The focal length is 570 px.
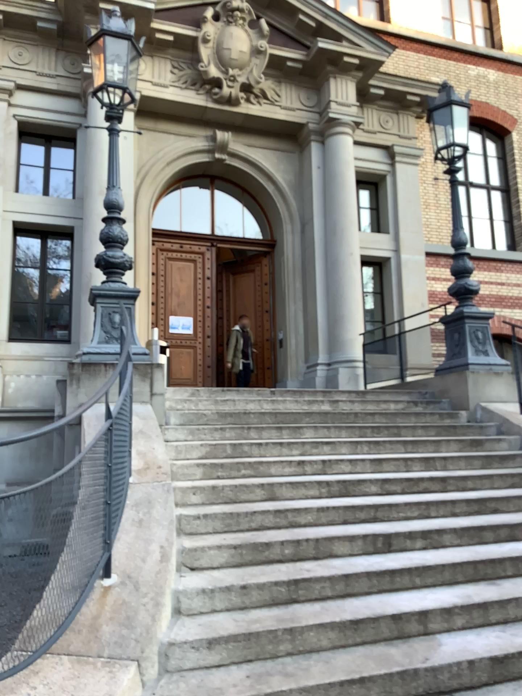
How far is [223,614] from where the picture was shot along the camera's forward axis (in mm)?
2875

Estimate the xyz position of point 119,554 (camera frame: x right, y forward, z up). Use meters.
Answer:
(-0.74, 3.02, -1.12)

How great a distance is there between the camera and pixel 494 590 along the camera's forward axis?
3.22 meters

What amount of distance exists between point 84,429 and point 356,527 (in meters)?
2.04

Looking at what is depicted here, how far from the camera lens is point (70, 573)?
246 centimetres

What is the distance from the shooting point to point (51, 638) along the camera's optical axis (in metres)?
2.40

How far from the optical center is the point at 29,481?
2305 millimetres

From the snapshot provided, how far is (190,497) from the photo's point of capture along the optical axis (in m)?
3.90

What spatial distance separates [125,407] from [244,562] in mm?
1138

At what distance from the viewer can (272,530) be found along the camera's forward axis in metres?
3.65

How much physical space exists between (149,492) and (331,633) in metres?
1.46

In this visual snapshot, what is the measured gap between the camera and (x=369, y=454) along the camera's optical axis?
4965 mm

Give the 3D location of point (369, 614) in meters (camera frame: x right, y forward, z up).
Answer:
(0.57, 2.98, -1.42)

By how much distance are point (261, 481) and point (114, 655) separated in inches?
79.3

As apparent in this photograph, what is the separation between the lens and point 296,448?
493 centimetres

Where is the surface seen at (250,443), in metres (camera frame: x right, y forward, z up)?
(-0.08, 4.95, -0.88)
